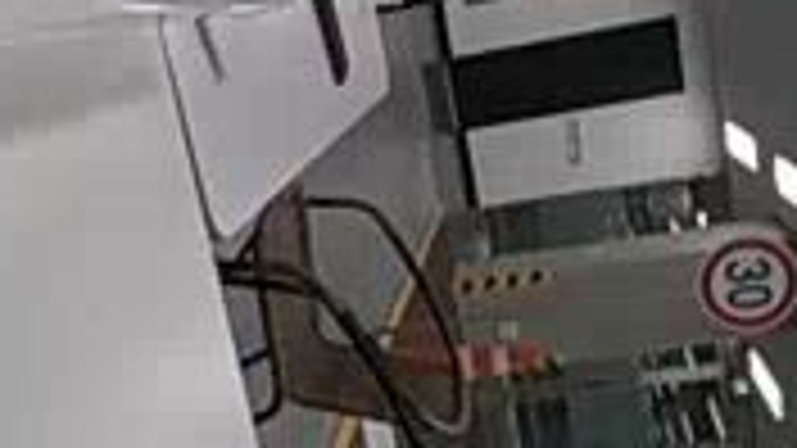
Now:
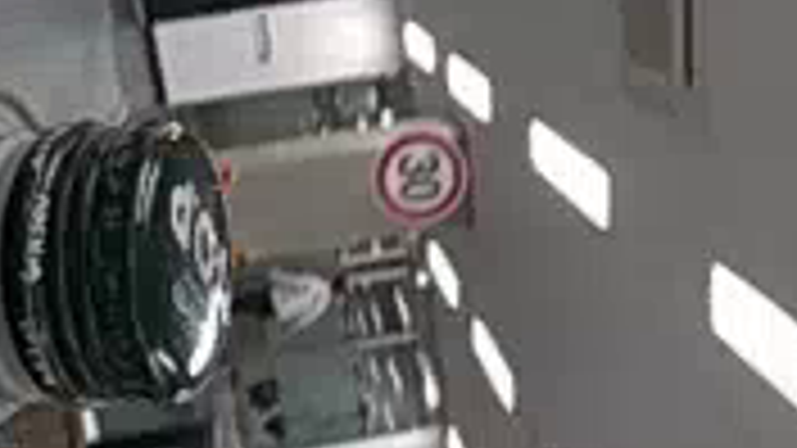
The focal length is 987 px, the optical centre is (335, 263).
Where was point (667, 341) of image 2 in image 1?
out of view
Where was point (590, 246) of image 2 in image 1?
out of view
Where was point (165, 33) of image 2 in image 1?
[477, 139]
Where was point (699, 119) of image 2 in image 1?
out of view
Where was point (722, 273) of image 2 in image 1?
out of view
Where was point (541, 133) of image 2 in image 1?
out of view
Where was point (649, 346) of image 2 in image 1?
out of view
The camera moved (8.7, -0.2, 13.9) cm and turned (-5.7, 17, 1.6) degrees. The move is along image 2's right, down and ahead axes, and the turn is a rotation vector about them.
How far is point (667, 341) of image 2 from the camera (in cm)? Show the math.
Match in image 1: out of view, so can't triangulate
Depth by eye: about 426.7 cm
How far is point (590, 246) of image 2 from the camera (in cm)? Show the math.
Match in image 1: out of view, so can't triangulate
Depth by eye: about 503.6 cm
